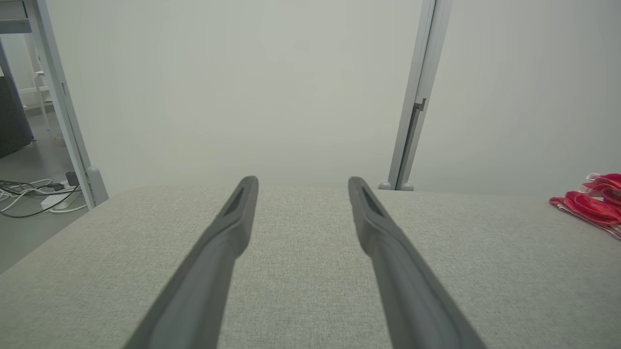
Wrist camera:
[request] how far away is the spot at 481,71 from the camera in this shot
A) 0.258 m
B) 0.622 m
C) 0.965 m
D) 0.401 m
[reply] B
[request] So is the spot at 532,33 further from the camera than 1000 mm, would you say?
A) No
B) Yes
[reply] A
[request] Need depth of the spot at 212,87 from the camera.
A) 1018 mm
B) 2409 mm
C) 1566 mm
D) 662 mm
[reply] D
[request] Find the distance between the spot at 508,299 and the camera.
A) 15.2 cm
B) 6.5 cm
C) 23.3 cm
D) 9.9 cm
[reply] C
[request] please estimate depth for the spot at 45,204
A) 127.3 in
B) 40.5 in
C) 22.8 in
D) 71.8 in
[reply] B
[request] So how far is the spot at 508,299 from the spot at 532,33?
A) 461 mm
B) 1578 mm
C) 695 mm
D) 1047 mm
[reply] C
